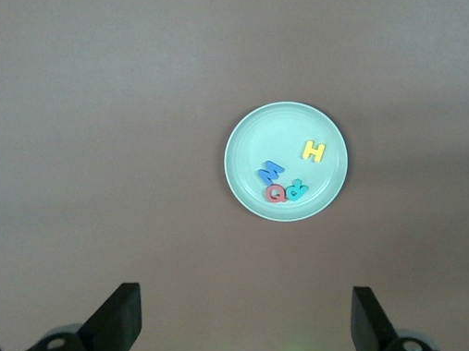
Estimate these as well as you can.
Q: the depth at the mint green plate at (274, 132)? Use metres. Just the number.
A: 0.593
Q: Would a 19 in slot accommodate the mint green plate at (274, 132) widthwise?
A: Yep
